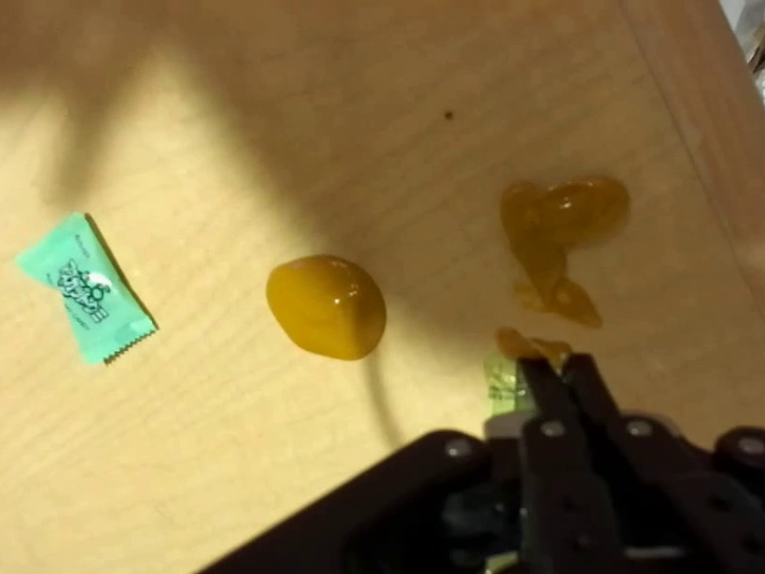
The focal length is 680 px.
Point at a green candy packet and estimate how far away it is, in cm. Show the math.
Position in the image: (88, 287)
Edge pixels: (49, 232), (130, 347)
Apparent size = √((130 - 49)² + (347 - 232)²) = 141 px
Physical size ≈ 5.8 cm
Depth = focal length × physical size / apparent size = 680 × 5.8 / 141 = 28.0 cm
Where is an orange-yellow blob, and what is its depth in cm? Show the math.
Position in the image: (327, 306)
Edge pixels: (314, 353), (338, 257)
Apparent size = √((338 - 314)² + (353 - 257)²) = 99 px
Physical size ≈ 3.8 cm
Depth = focal length × physical size / apparent size = 680 × 3.8 / 99 = 26.1 cm
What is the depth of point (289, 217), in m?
0.26
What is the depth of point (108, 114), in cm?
27.3
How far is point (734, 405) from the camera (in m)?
0.21
